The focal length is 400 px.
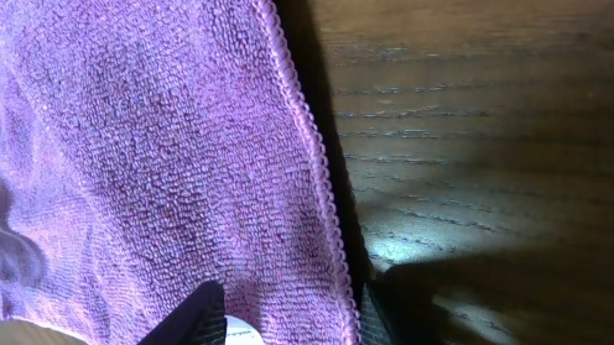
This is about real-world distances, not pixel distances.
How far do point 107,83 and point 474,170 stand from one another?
4.09 inches

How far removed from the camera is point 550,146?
2.84 inches

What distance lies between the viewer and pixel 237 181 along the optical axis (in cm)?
10.9

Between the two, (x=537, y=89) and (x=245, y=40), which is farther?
(x=245, y=40)

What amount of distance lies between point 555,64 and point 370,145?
3.9 centimetres

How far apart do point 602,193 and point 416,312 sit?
0.044m

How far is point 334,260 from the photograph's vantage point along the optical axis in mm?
96

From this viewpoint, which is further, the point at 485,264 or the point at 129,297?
the point at 129,297

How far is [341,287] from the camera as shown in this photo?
0.314ft

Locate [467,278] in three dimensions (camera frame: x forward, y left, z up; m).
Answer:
(0.084, -0.033, -0.022)

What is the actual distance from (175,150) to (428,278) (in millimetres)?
76

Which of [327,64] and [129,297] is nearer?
[327,64]

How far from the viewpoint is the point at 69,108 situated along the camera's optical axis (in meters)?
0.126

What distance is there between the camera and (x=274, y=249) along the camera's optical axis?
4.15 inches

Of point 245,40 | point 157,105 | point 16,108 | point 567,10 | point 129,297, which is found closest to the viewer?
point 567,10

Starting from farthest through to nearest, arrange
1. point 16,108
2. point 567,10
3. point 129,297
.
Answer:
point 16,108 > point 129,297 > point 567,10

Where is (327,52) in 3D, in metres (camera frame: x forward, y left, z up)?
(0.097, -0.005, 0.029)

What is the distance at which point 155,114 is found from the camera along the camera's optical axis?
0.376ft

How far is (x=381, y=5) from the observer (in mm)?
87

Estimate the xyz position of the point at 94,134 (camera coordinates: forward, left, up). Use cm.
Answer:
(12.3, 6.6, 1.2)

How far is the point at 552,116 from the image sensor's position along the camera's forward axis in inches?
2.80

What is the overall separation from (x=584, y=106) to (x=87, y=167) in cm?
13.0
